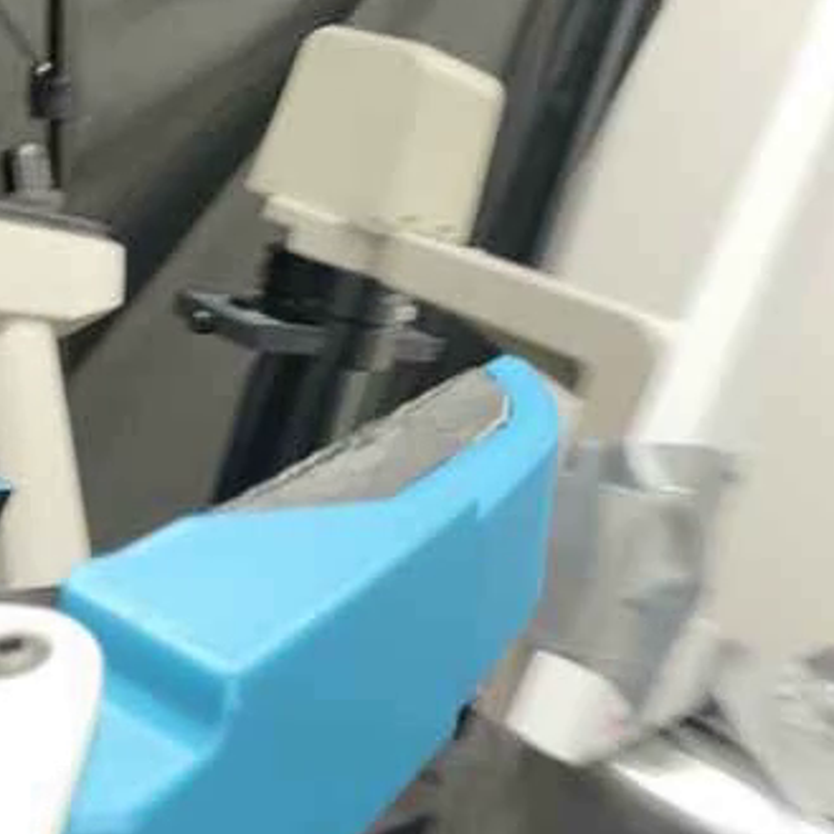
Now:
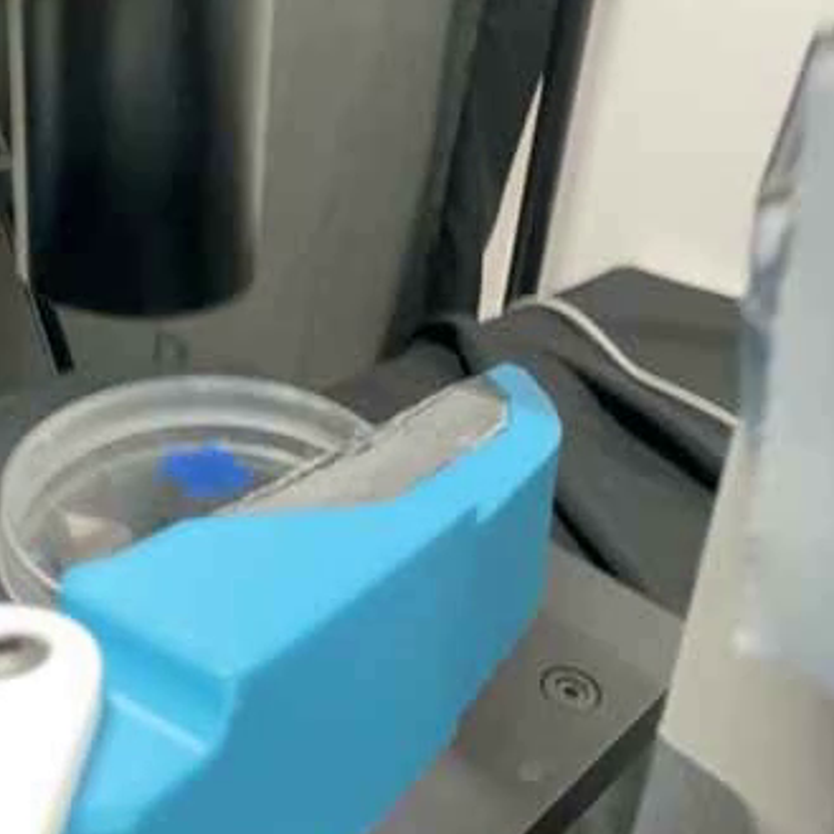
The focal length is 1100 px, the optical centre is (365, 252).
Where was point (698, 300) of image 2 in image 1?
hidden
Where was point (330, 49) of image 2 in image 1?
hidden
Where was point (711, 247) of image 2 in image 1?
hidden
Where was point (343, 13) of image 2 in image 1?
hidden
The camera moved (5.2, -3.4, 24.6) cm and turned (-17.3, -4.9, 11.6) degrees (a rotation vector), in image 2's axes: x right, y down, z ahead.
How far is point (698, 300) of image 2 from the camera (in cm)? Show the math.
In image 1: hidden, so can't triangulate
Depth by eye ~ 86.1 cm
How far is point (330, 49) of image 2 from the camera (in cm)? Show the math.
In image 1: hidden, so can't triangulate
Depth by eye ~ 95.7 cm
